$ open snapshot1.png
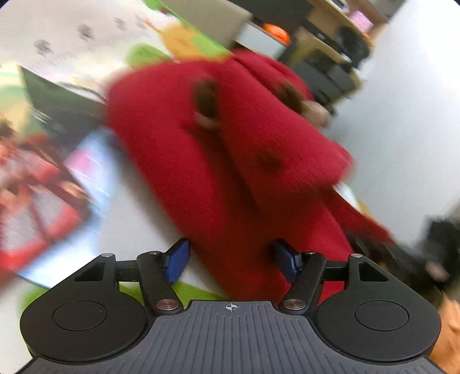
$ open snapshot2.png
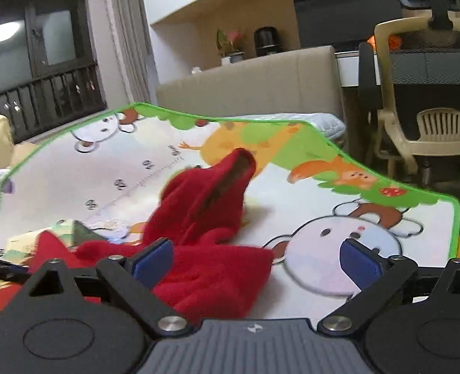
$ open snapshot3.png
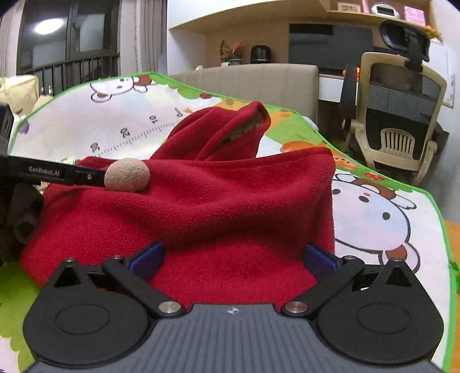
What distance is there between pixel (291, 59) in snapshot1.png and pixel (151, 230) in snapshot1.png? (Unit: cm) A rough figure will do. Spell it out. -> one hundred five centimetres
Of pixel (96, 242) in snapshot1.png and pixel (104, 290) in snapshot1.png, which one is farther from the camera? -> pixel (96, 242) in snapshot1.png
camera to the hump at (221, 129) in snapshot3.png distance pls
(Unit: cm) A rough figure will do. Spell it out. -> twenty-nine centimetres
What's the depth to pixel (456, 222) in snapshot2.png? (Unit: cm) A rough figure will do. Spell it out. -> thirty-two centimetres
